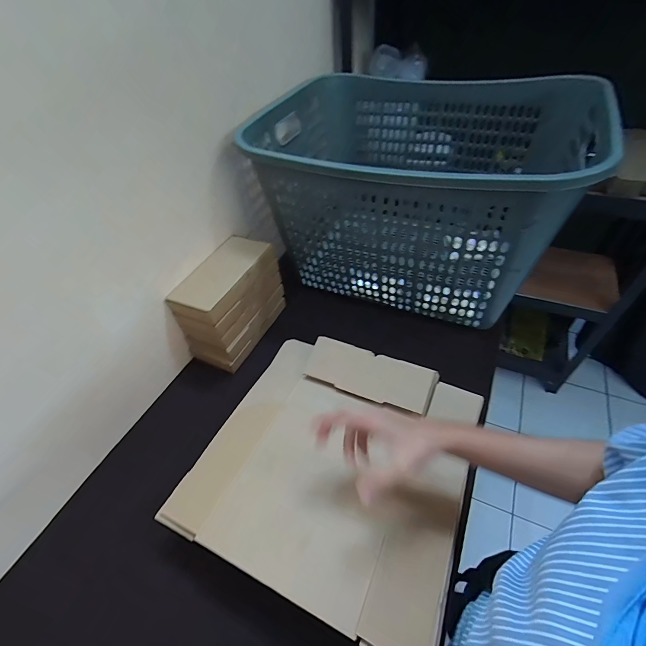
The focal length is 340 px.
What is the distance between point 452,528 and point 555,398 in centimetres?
127.0

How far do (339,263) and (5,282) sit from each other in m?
0.607

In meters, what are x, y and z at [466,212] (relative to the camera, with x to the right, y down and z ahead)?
(0.206, -0.159, 0.484)

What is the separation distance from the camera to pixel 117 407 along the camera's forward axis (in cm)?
65.3

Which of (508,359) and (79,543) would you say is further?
(508,359)

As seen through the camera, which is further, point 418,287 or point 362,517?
point 418,287

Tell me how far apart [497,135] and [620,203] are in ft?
1.208

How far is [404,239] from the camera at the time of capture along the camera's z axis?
552mm

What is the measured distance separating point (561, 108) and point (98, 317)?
3.161ft

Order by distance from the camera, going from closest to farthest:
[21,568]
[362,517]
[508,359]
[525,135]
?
[362,517], [21,568], [525,135], [508,359]

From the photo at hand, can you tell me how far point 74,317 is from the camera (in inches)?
25.54

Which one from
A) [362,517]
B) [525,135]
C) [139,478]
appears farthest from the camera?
[525,135]

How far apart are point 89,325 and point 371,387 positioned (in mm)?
556

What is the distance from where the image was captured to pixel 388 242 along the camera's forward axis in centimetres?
56.8

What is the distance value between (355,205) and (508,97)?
1.389 ft

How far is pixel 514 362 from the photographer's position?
1.371 m

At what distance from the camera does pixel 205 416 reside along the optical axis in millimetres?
706

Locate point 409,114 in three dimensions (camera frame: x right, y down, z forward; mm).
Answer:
(195, -472, 763)

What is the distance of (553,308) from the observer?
1124mm

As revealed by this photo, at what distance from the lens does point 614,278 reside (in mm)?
1179

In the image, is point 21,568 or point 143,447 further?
point 143,447

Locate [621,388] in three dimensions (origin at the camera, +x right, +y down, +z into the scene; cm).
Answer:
(121.4, 26.5, 137.3)

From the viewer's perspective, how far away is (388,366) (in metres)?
0.553
